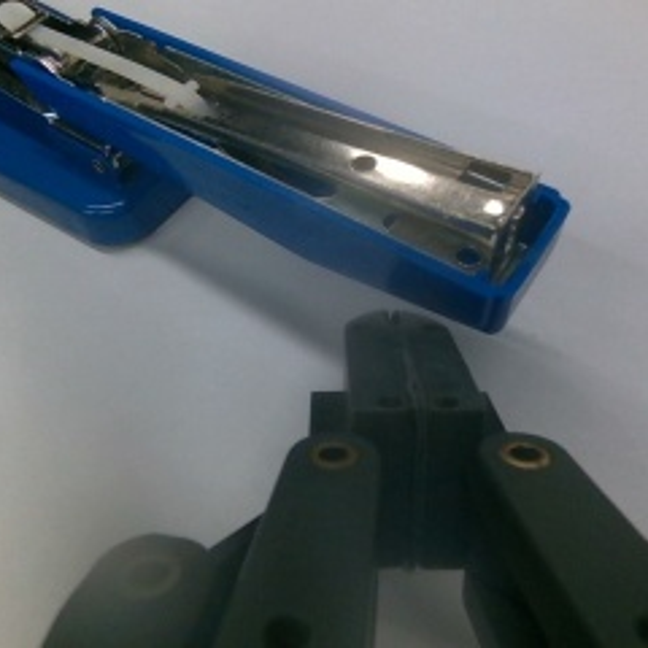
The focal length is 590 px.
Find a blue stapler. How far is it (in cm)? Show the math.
Position in the image: (106, 122)
Edge pixels: (115, 243), (190, 46)
Size in pixels = √((190 − 115)² + (243 − 46)²) = 211 px
True size ≈ 4.6 cm
Distance = focal length × true size / size in pixels = 590 × 4.6 / 211 = 12.9 cm
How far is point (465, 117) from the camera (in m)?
0.157
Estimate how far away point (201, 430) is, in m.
0.112
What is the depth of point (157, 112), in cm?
11.3
